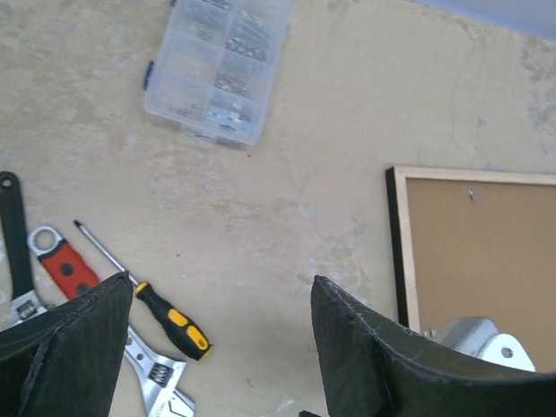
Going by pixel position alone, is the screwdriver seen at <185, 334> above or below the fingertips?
below
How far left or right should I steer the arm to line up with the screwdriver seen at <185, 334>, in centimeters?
left by 5.1 cm
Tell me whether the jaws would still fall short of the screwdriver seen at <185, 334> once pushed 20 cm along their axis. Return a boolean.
false
